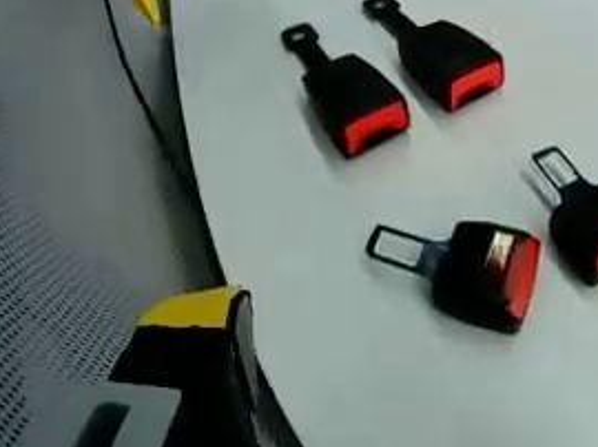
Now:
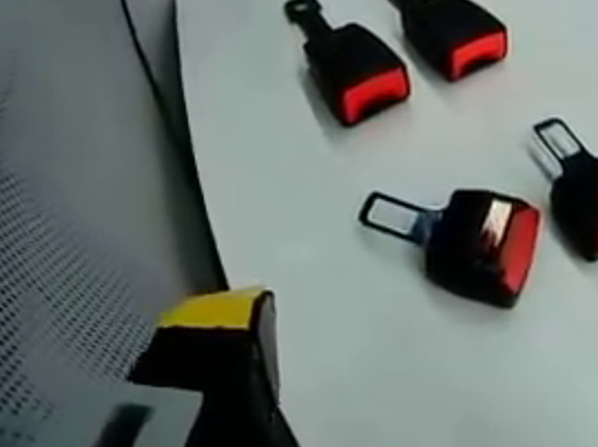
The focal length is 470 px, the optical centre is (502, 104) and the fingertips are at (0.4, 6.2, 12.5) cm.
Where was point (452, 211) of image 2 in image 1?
[457, 242]
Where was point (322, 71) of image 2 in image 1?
[322, 104]
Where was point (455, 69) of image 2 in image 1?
[453, 100]
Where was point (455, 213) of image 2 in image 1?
[459, 245]
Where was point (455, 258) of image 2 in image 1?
[461, 289]
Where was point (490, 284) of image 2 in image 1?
[495, 312]
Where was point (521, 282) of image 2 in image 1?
[524, 309]
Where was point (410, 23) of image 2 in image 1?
[407, 52]
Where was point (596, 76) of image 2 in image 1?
[591, 101]
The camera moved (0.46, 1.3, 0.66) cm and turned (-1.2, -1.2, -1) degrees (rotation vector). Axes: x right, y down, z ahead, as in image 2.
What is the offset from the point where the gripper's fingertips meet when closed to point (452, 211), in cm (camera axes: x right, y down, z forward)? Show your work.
Match in image 1: (457, 242)
Lens distortion: too large to triangulate
Estimated depth ≈ 22.9 cm
Right of the camera = (x - centre x) × depth / focal length = (452 - 502) × 22.9 / 470 = -2.4 cm
Down from the camera = (y - centre y) × depth / focal length = (211 - 104) × 22.9 / 470 = 5.2 cm
From the fingertips = (right, down, depth) - fingertips = (-2.4, 5.2, 22.9) - (0.4, 6.2, 12.5) = (-2.8, -1.0, 10.4) cm
Would the fingertips close on that exact spot? no
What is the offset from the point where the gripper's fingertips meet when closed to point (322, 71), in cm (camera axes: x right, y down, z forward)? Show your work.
Match in image 1: (322, 104)
Lens distortion: too large to triangulate
Estimated depth ≈ 28.3 cm
Right of the camera ≈ -11.5 cm
Down from the camera ≈ -2.1 cm
From the fingertips = (right, down, depth) - fingertips = (-11.5, -2.1, 28.3) - (0.4, 6.2, 12.5) = (-11.9, -8.3, 15.8) cm
Would the fingertips close on that exact spot? no
